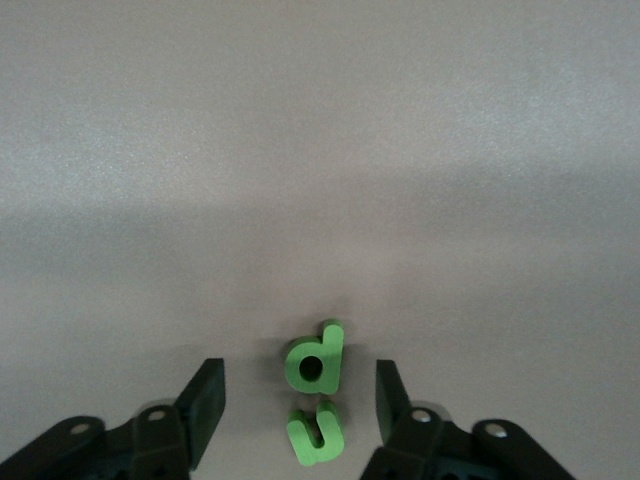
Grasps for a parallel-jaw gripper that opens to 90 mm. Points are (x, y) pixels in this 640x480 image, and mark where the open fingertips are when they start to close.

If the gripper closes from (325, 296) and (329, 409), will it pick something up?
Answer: No

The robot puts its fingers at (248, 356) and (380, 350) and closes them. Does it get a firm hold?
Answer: Yes

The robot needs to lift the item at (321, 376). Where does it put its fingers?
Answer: [[261, 351], [365, 355]]

